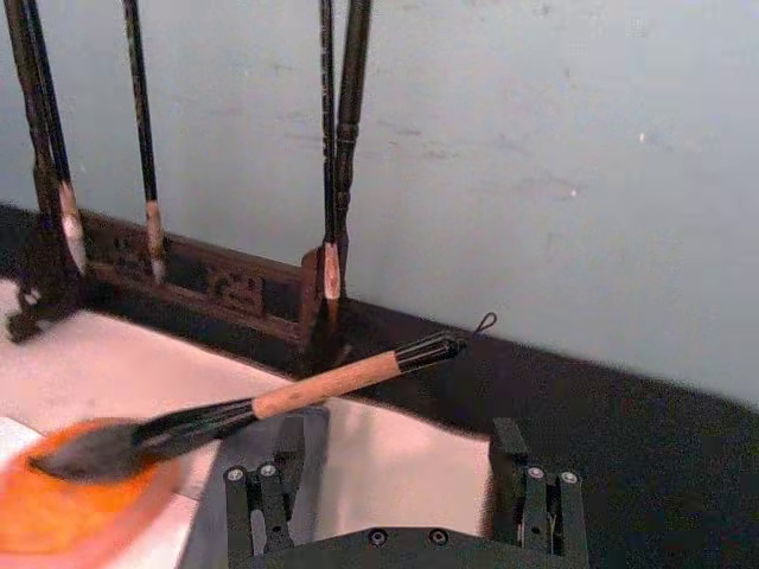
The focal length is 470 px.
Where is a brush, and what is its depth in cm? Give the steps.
Position in the image: (109, 453)
Opposite edges: (45, 472), (456, 355)
Apparent size = √((456 - 45)² + (472 - 355)²) = 427 px
True size ≈ 23.4 cm
Distance from the camera = focal length × true size / apparent size = 470 × 23.4 / 427 = 25.8 cm
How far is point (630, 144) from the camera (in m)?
0.36
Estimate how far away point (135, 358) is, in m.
0.38
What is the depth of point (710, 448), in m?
0.36
